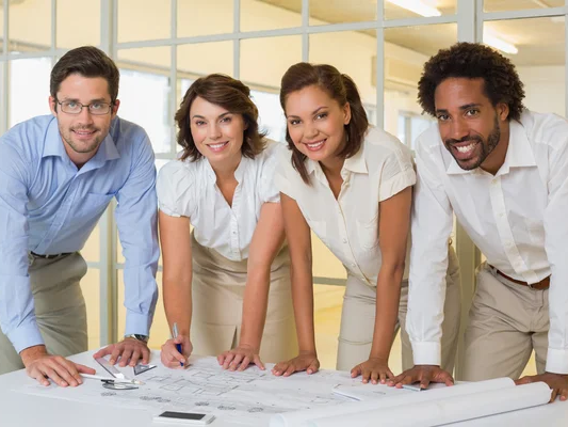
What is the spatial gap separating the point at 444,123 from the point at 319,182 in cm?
44

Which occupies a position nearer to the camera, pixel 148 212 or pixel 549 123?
pixel 549 123

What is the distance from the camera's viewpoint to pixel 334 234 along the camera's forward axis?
2.34 m

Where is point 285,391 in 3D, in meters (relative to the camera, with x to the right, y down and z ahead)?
(0.00, 0.44, 1.85)

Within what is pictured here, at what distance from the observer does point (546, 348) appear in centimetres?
230

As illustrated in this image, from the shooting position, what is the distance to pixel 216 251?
2.73m

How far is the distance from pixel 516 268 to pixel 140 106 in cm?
202

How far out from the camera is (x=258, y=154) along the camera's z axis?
99.2 inches

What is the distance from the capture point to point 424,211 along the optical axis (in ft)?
7.14

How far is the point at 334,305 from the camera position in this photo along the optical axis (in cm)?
301

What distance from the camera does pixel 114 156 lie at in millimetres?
2540

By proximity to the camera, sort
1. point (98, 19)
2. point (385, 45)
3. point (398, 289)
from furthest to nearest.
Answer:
point (98, 19) > point (385, 45) > point (398, 289)

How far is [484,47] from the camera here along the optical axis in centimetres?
209

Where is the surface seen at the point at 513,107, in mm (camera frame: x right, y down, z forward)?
(641, -297, 2091)

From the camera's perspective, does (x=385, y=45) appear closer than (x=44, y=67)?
Yes

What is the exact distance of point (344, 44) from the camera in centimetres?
294

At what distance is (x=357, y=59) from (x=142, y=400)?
65.5 inches

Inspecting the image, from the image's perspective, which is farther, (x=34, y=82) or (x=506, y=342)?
(x=34, y=82)

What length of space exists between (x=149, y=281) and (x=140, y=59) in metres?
1.38

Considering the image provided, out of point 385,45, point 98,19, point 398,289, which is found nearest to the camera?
point 398,289

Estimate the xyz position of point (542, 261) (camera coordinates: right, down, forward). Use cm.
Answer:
(76, 14, 220)

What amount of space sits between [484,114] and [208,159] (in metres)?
0.90

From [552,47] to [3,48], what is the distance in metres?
2.64
